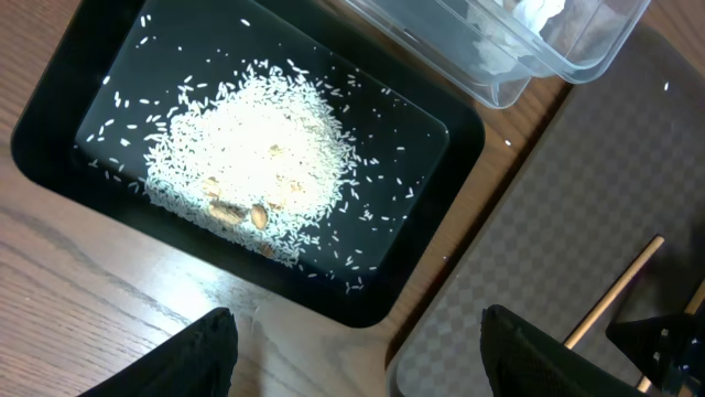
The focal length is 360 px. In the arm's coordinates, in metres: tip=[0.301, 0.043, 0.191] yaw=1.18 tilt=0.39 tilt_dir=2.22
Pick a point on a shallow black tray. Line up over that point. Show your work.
Shallow black tray: pixel (50, 163)
Spot straight below the gripper: (304, 210)
Gap right in the image ≈ -0.169 m
Gap up in the image ≈ 0.037 m
Image right, in the arm's axes = (cos(yaw), sin(yaw)) = (cos(1.18), sin(1.18)) = (0.381, 0.925)
Image up, in the arm's axes = (-sin(yaw), cos(yaw)) = (-0.925, 0.381)
Move = gap right * image right + gap up * image up = -0.169 * (0.381, 0.925) + 0.037 * (-0.925, 0.381) = (-0.099, -0.142) m
Goal = tip + move = (0.301, 0.043) + (-0.099, -0.142) = (0.202, -0.099) m
Distance to move = sqrt((-0.099)^2 + (-0.142)^2) = 0.173 m
Already lined up (within 0.02 m)? 0.173 >= 0.02, so no
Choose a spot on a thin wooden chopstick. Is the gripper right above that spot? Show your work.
Thin wooden chopstick: pixel (657, 242)
Spot straight below the gripper: (304, 210)
Gap right in the image ≈ 0.351 m
Gap up in the image ≈ -0.038 m
Image right, in the arm's axes = (cos(yaw), sin(yaw)) = (cos(1.18), sin(1.18)) = (0.381, 0.925)
Image up, in the arm's axes = (-sin(yaw), cos(yaw)) = (-0.925, 0.381)
Move = gap right * image right + gap up * image up = 0.351 * (0.381, 0.925) + (-0.038) * (-0.925, 0.381) = (0.169, 0.310) m
Goal = tip + move = (0.301, 0.043) + (0.169, 0.310) = (0.470, 0.353) m
Distance to move = sqrt(0.169^2 + 0.310^2) = 0.353 m
Lined up (within 0.02 m)? 0.353 >= 0.02, so no
